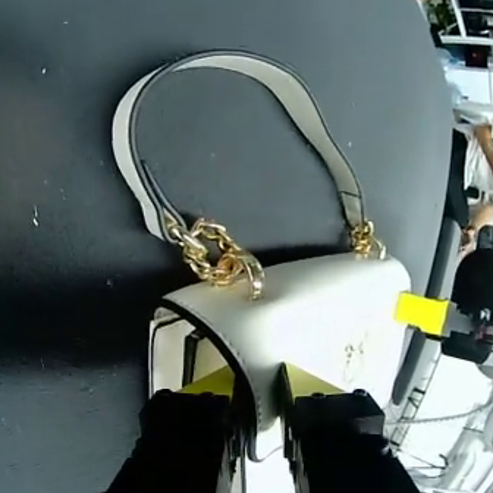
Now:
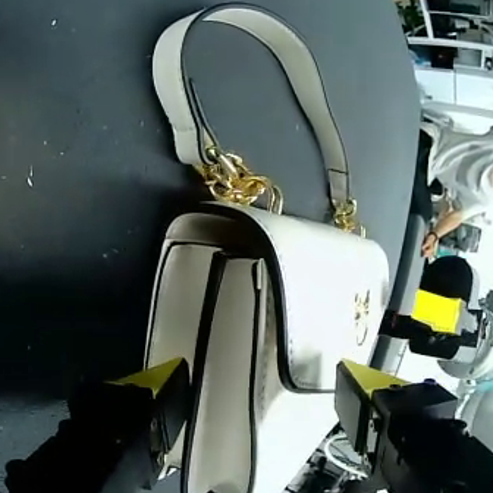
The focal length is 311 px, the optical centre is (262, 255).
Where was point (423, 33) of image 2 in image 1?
[456, 31]
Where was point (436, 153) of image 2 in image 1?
[471, 156]
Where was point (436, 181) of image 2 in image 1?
[472, 184]
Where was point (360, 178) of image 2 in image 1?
[386, 186]
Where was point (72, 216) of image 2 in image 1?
[77, 250]
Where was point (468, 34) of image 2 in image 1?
out of view
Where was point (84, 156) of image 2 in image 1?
[84, 195]
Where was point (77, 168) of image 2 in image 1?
[78, 206]
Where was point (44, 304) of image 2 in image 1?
[54, 327]
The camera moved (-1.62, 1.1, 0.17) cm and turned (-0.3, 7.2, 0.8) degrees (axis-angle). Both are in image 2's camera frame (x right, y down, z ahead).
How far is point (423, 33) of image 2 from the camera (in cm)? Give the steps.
In image 1: (456, 31)
Lens distortion: too large to triangulate
Depth by eye ≈ 259.2 cm
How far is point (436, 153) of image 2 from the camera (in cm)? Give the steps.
In image 1: (471, 156)
Lens distortion: too large to triangulate
Depth by eye ≈ 138.0 cm
